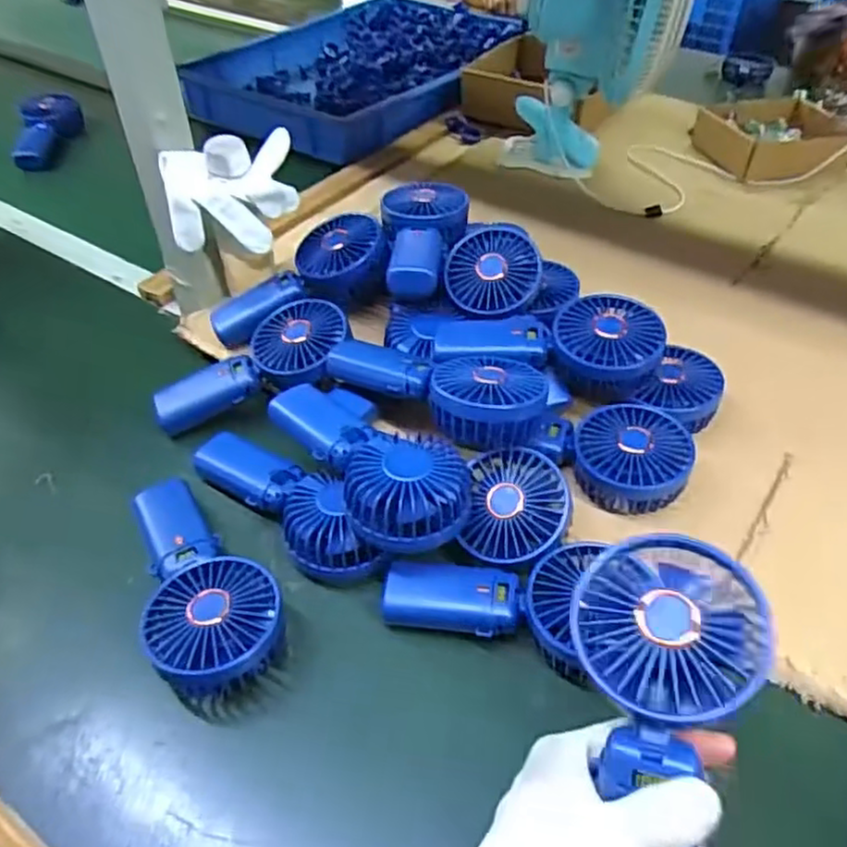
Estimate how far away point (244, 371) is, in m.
0.592
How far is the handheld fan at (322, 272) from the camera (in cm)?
65.3
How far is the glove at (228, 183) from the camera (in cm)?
60.7
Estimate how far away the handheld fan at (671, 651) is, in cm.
30.9
